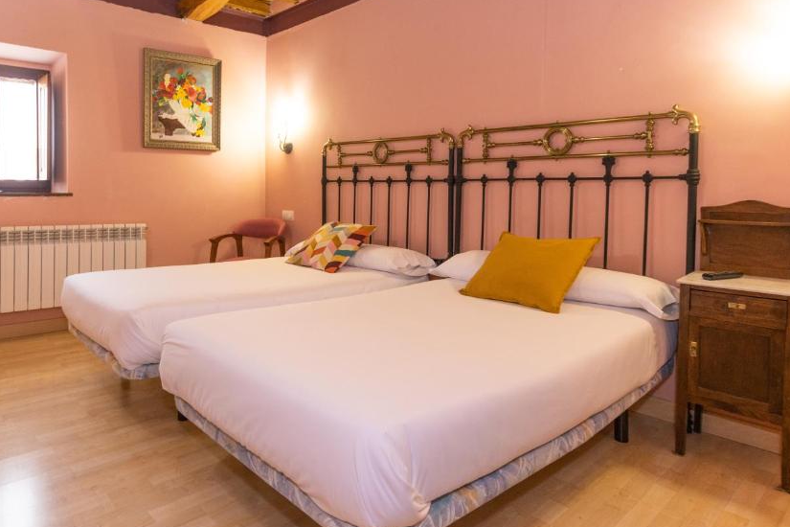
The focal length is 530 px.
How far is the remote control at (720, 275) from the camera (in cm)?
222.7
